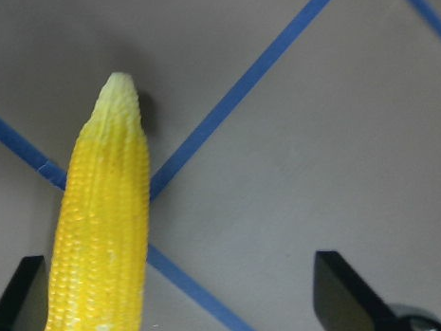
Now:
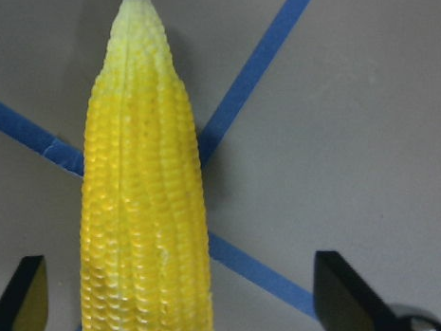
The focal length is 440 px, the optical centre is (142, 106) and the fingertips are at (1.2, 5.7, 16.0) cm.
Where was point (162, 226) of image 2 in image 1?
[113, 236]
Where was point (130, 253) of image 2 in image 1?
[88, 252]
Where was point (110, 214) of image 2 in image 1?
[79, 223]
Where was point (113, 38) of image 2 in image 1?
[100, 100]
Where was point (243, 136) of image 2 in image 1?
[189, 177]
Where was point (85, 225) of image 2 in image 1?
[60, 227]
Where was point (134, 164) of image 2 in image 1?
[100, 191]
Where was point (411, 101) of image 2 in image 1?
[321, 173]
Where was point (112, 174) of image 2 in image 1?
[84, 195]
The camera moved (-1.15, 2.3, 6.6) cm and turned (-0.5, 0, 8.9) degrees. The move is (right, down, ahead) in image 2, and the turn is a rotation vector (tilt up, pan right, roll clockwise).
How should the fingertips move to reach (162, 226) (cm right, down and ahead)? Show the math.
Same point in image 1: (113, 236)
Lens distortion: small
Corrected for the turn = (113, 236) rotated by (0.5, 0, -8.9) degrees = (133, 235)
Shift in x = 133 - 162 = -29 px
Pixels from centre = 133 - 142 = -9 px
Depth = (focal length * move right - pixels from centre * move ahead) / shift = (440 * (-1.15) - (-9) * 6.6) / (-29) = (-506 - (-59.4)) / (-29) = -446.6 / (-29) = 15.4 cm
Right of the camera = (x - centre x) * depth / focal length = (162 - 142) * 15.4 / 440 = 0.7 cm
Down from the camera = (y - centre y) * depth / focal length = (226 - 106) * 15.4 / 440 = 4.2 cm
From the fingertips = (right, down, depth) - fingertips = (0.7, 4.2, 15.4) - (1.2, 5.7, 16.0) = (-0.5, -1.5, -0.6) cm
Between the fingers? maybe
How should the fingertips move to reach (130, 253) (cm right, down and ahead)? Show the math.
Same point in image 1: (88, 252)
Lens distortion: small
Corrected for the turn = (88, 252) rotated by (0.5, 0, -8.9) degrees = (111, 254)
Shift in x = 111 - 130 = -19 px
Pixels from centre = 111 - 142 = -31 px
Depth = (focal length * move right - pixels from centre * move ahead) / shift = (440 * (-1.15) - (-31) * 6.6) / (-19) = (-506 - (-204.6)) / (-19) = -301.4 / (-19) = 15.9 cm
Right of the camera = (x - centre x) * depth / focal length = (130 - 142) * 15.9 / 440 = -0.4 cm
Down from the camera = (y - centre y) * depth / focal length = (253 - 106) * 15.9 / 440 = 5.3 cm
From the fingertips = (right, down, depth) - fingertips = (-0.4, 5.3, 15.9) - (1.2, 5.7, 16.0) = (-1.6, -0.4, -0.1) cm
Between the fingers? yes
